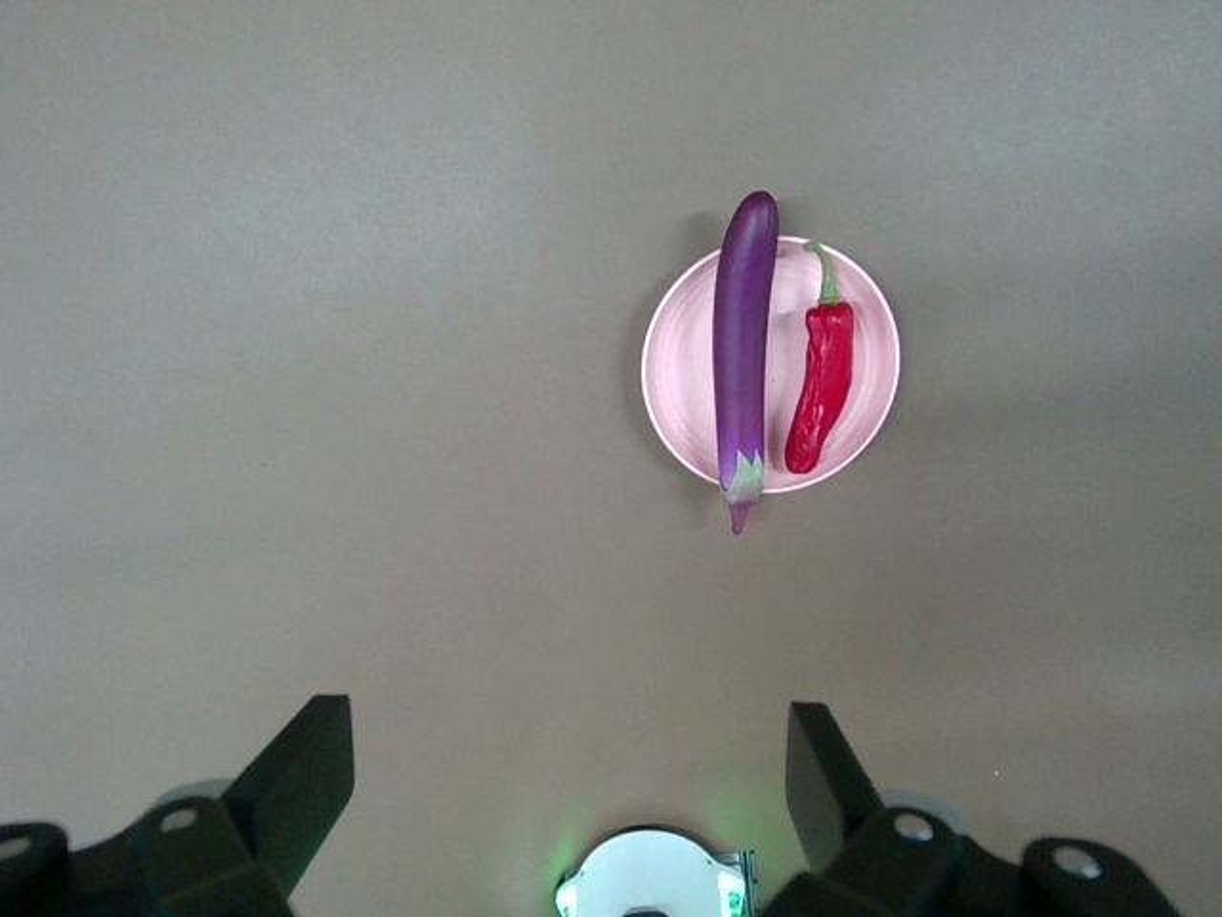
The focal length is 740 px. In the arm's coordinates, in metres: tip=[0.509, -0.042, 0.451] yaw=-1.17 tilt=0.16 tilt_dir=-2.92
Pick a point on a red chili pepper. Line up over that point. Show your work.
Red chili pepper: at (829, 323)
Going straight down, the gripper lands at: (619, 408)
Offset right in the image ≈ 0.156 m
Offset up in the image ≈ 0.069 m
Image right, in the arm's axes = (cos(yaw), sin(yaw)) = (cos(-1.17), sin(-1.17)) = (0.390, -0.921)
Image up, in the arm's axes = (-sin(yaw), cos(yaw)) = (0.921, 0.390)
Move = offset right * image right + offset up * image up = 0.156 * (0.390, -0.921) + 0.069 * (0.921, 0.390) = (0.124, -0.117) m
New position = tip + move = (0.509, -0.042) + (0.124, -0.117) = (0.633, -0.159) m
Distance to move = sqrt(0.124^2 + (-0.117)^2) = 0.170 m
Lined up before the move (within 0.02 m)? 0.170 >= 0.02, so no
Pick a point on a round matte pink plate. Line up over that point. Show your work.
Round matte pink plate: at (676, 362)
Going straight down, the gripper lands at: (619, 408)
Offset right in the image ≈ 0.047 m
Offset up in the image ≈ 0.039 m
Image right, in the arm's axes = (cos(yaw), sin(yaw)) = (cos(-1.17), sin(-1.17)) = (0.390, -0.921)
Image up, in the arm's axes = (-sin(yaw), cos(yaw)) = (0.921, 0.390)
Move = offset right * image right + offset up * image up = 0.047 * (0.390, -0.921) + 0.039 * (0.921, 0.390) = (0.054, -0.028) m
New position = tip + move = (0.509, -0.042) + (0.054, -0.028) = (0.563, -0.070) m
Distance to move = sqrt(0.054^2 + (-0.028)^2) = 0.061 m
Lined up before the move (within 0.02 m)? 0.061 >= 0.02, so no
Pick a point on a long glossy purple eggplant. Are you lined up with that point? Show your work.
Long glossy purple eggplant: at (749, 249)
Going straight down, the gripper lands at: (619, 408)
Offset right in the image ≈ 0.094 m
Offset up in the image ≈ 0.121 m
Image right, in the arm's axes = (cos(yaw), sin(yaw)) = (cos(-1.17), sin(-1.17)) = (0.390, -0.921)
Image up, in the arm's axes = (-sin(yaw), cos(yaw)) = (0.921, 0.390)
Move = offset right * image right + offset up * image up = 0.094 * (0.390, -0.921) + 0.121 * (0.921, 0.390) = (0.148, -0.039) m
New position = tip + move = (0.509, -0.042) + (0.148, -0.039) = (0.657, -0.081) m
Distance to move = sqrt(0.148^2 + (-0.039)^2) = 0.153 m
Lined up (within 0.02 m)? 0.153 >= 0.02, so no
